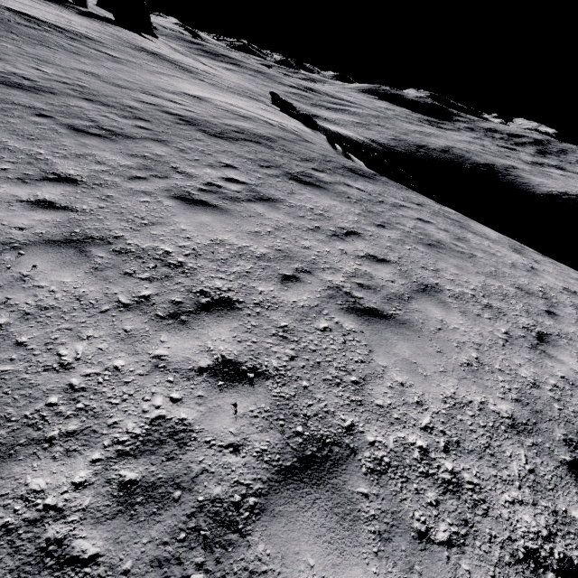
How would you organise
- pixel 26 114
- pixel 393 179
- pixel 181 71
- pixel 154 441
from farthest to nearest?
1. pixel 181 71
2. pixel 393 179
3. pixel 26 114
4. pixel 154 441

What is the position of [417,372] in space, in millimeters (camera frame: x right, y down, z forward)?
(1664, 1080, 3736)

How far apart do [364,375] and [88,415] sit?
2.78 m

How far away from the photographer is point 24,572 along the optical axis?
1661mm

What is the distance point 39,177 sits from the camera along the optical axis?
5.09 metres

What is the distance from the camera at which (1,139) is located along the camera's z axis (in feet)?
19.2

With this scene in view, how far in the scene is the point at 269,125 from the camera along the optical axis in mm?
15211

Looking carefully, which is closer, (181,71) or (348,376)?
(348,376)

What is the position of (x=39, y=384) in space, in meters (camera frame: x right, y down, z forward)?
(-2.13, 0.81, 2.46)

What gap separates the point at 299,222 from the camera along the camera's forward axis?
6461 mm

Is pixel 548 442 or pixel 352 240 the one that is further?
pixel 352 240

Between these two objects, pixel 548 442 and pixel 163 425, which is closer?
pixel 163 425

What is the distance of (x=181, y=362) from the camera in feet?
9.74

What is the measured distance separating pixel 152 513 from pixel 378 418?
2.18 meters

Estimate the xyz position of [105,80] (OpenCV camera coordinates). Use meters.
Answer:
(-8.24, -9.34, 12.96)

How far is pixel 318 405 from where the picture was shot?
2986mm

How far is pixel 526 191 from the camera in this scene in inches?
2933

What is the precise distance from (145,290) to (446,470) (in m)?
3.84

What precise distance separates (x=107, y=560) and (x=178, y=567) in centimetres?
43

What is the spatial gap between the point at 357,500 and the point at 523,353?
4059mm

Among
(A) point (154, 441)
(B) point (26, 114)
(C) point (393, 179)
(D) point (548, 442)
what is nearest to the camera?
(A) point (154, 441)

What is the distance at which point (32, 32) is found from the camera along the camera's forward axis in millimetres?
16172

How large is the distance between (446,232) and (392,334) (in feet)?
19.7
